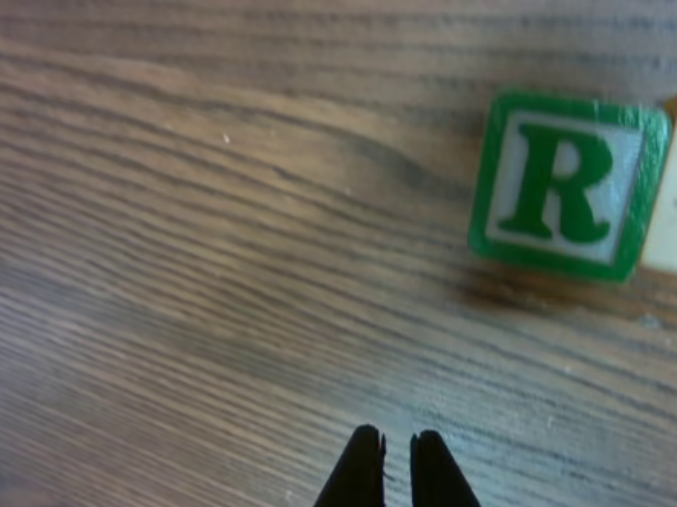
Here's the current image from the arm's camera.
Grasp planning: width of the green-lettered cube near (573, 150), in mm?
29 mm

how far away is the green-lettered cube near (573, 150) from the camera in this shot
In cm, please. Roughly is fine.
8 cm

